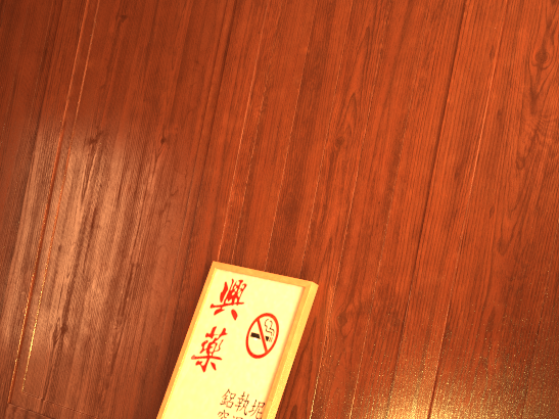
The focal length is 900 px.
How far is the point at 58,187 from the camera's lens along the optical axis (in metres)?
3.36

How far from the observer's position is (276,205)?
2.84 m

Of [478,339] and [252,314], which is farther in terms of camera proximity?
[252,314]

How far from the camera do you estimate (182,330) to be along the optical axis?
296 centimetres

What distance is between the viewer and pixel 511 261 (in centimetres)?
241

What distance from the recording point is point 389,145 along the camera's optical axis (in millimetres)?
2660

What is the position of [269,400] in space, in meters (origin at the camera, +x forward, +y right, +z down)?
(2.58, -0.03, 0.55)

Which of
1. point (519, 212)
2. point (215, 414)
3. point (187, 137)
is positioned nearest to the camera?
point (519, 212)

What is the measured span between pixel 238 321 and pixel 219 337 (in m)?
0.08

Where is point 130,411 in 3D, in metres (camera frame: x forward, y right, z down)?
(3.04, -0.50, 0.68)

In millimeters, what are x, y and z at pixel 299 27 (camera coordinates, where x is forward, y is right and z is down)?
(2891, 66, -577)

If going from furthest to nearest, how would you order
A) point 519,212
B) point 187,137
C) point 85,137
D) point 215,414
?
point 85,137 → point 187,137 → point 215,414 → point 519,212

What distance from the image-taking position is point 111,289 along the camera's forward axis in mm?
3162

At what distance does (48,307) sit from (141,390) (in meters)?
0.53

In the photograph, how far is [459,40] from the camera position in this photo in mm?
2577

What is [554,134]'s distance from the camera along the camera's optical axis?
2399 millimetres

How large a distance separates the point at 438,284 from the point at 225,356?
0.70 m

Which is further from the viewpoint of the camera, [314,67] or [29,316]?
[29,316]

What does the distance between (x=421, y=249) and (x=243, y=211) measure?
640mm

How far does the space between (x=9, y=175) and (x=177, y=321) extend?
3.29 feet

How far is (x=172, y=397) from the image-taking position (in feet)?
9.18

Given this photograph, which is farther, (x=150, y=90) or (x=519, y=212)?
(x=150, y=90)

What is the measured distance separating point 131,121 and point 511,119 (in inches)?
54.4
